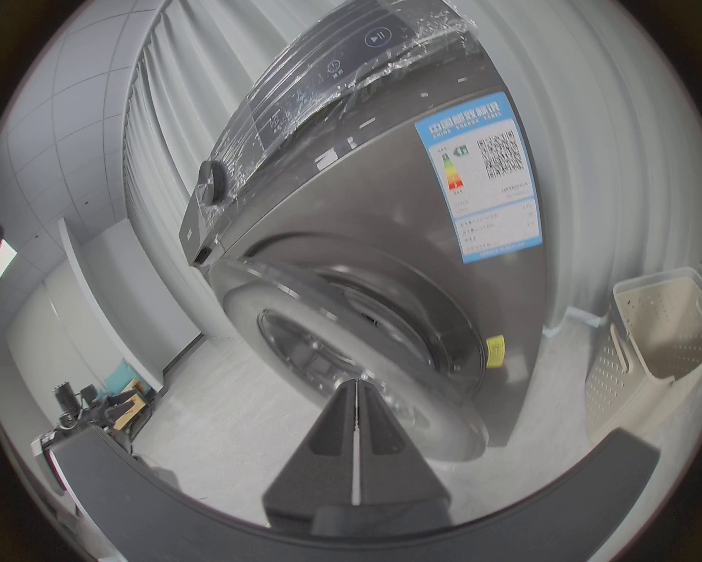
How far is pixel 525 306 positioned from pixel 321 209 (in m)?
0.208

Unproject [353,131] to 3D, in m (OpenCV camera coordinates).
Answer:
(0.002, -0.107, 0.115)

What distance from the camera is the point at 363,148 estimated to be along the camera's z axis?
0.121m

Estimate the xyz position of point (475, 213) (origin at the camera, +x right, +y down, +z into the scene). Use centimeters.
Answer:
(8.9, -4.8, 11.6)

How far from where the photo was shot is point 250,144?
0.481 feet

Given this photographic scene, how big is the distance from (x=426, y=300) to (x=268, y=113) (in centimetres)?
23.2

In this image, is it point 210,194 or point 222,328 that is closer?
point 210,194

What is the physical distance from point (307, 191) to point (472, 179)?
13.3cm

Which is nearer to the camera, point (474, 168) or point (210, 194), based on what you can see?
point (474, 168)

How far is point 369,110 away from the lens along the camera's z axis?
0.102m

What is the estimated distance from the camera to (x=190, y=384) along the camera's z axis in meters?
1.593

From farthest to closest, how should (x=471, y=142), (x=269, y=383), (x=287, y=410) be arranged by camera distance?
(x=269, y=383)
(x=287, y=410)
(x=471, y=142)

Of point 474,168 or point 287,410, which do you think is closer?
point 474,168

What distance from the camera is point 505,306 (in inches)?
5.65

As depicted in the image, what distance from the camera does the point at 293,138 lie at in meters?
0.128

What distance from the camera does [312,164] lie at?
0.141 metres

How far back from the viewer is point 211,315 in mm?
1957

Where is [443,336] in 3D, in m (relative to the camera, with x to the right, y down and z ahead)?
(0.107, 0.065, 0.201)

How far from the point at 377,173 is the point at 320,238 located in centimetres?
8.7

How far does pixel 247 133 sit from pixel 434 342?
30.7 centimetres

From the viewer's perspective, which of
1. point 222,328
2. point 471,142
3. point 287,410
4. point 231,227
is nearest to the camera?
point 471,142

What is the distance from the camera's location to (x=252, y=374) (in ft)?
4.125

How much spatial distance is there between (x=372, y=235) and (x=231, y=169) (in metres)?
0.174
